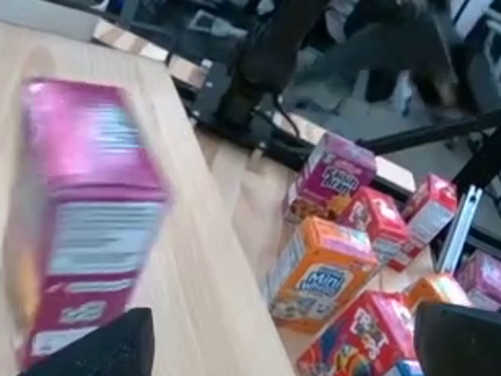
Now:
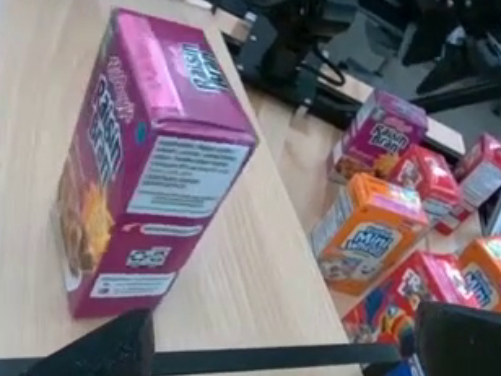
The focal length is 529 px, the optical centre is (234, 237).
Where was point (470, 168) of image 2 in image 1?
[418, 207]
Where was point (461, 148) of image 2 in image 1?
[411, 187]
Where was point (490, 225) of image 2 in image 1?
[440, 260]
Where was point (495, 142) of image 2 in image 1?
[440, 181]
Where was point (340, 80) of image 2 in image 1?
[292, 124]
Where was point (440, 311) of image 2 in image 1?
on the gripper
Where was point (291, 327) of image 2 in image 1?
[242, 372]
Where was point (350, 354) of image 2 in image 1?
out of view
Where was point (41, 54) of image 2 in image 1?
out of view
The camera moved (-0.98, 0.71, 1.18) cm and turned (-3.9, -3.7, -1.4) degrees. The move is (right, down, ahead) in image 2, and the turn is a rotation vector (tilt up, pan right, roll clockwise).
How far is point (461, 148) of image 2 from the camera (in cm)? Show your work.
Match in image 1: (411, 187)
Lens distortion: small
Corrected for the turn = (411, 187) rotated by (3.9, 3.7, 1.4) degrees = (453, 154)
Parallax in x = 453 - 461 = -8 px, too small to triangulate
Estimated depth ≈ 92.6 cm
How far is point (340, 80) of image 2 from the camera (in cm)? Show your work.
Match in image 1: (292, 124)
Lens distortion: small
Corrected for the turn = (292, 124) rotated by (3.9, 3.7, 1.4) degrees = (331, 86)
Parallax in x = 331 - 340 = -9 px, too small to triangulate
Estimated depth ≈ 87.6 cm
